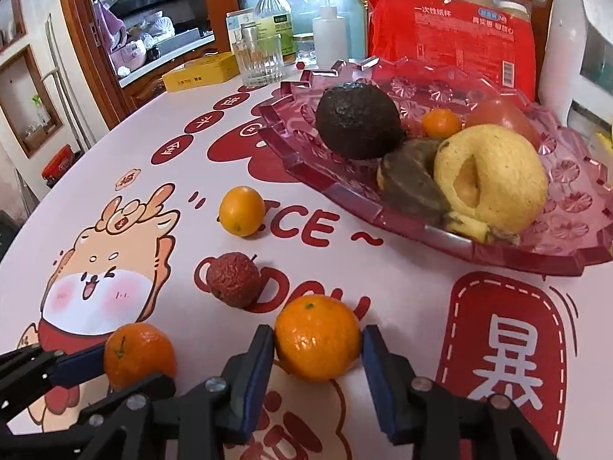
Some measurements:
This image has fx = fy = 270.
The yellow apple is fixed in place; which horizontal direction should the dark avocado be shifted to reach it?
right

With the dark avocado as the fixed target, is the lychee moved down or up in the image?
up

width of the lychee less than 50mm?
Yes

The brown fruit at <409, 181>: which way does the small orange at <241, 211> have to move to get there, right or left?
right

I need the yellow apple at the yellow tin at <200, 72>. Do I move it left or right in the picture?
left

